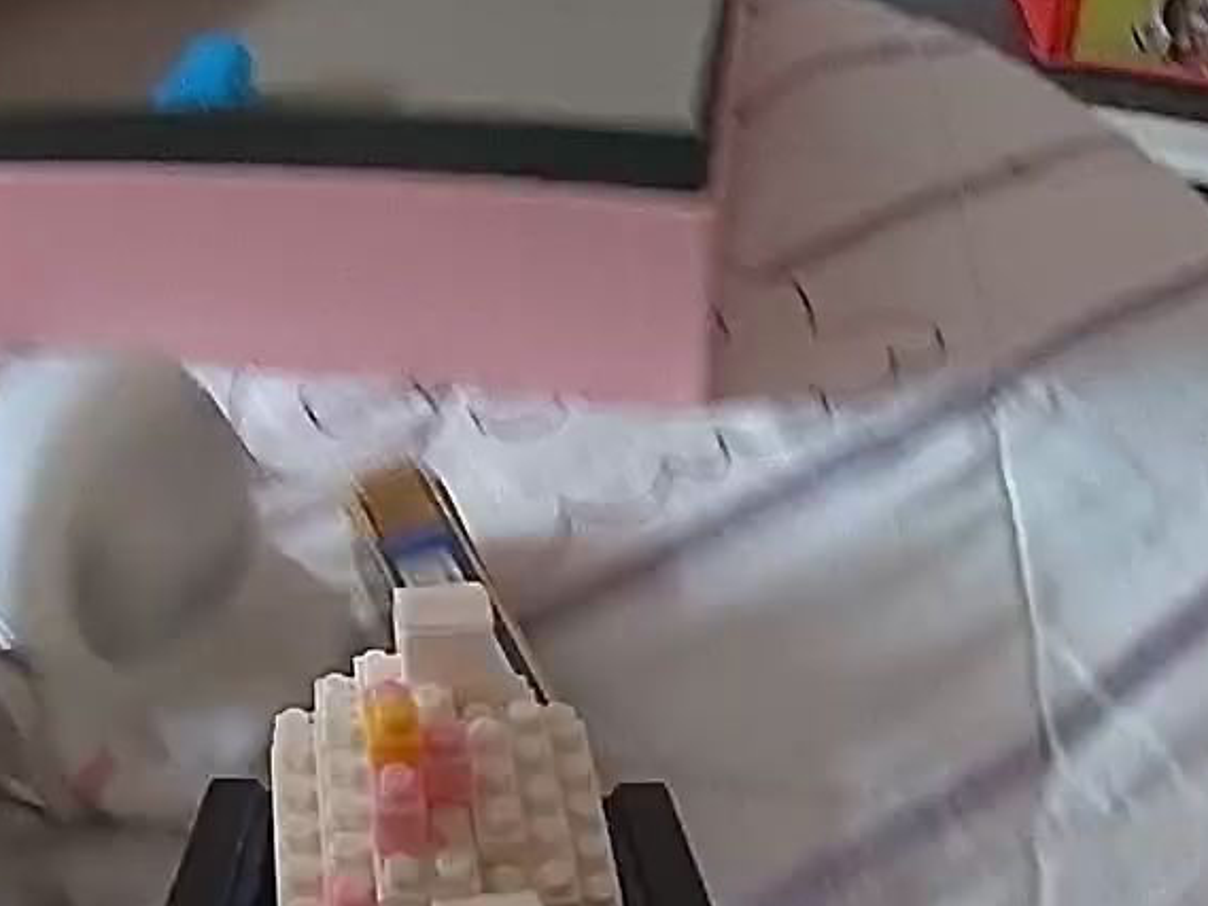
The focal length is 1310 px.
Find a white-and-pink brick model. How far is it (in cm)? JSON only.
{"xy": [446, 866], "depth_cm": 9.7}
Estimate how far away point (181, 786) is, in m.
0.185
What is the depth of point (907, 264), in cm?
28.2
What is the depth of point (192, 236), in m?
0.253
